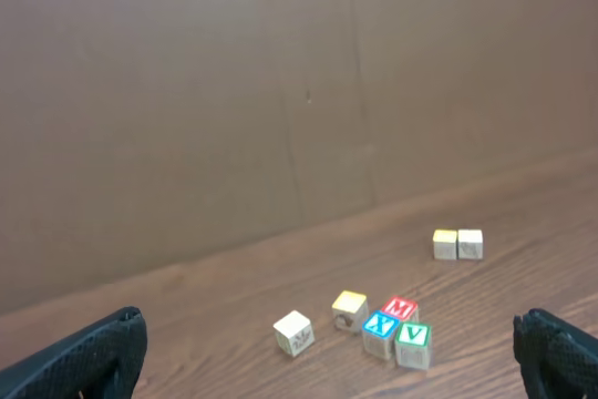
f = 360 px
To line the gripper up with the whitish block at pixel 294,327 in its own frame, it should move 3.6 cm to the left and 21.7 cm down.
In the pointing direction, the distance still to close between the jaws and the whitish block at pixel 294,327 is 21.2 cm.
